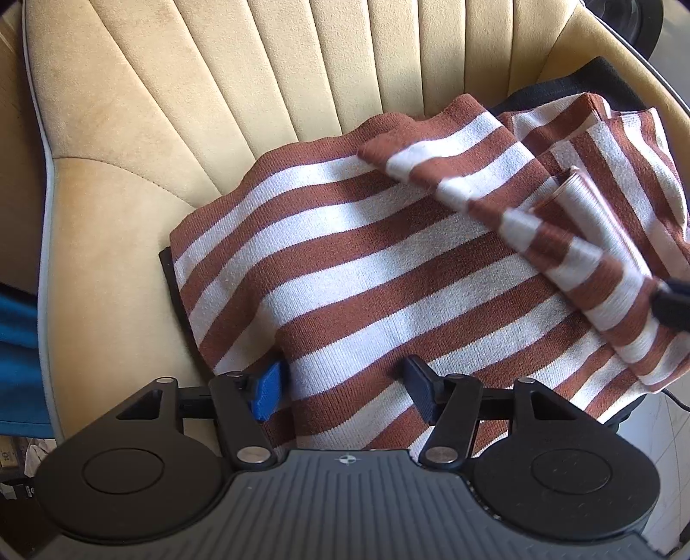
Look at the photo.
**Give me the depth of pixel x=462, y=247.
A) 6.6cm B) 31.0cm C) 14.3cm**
C)

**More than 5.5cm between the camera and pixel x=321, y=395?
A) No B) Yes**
B)

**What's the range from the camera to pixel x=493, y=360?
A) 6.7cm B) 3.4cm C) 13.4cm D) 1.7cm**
C)

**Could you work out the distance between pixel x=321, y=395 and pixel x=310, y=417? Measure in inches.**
0.4in

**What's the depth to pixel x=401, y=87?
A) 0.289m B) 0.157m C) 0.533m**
A)

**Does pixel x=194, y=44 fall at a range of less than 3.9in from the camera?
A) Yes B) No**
B)

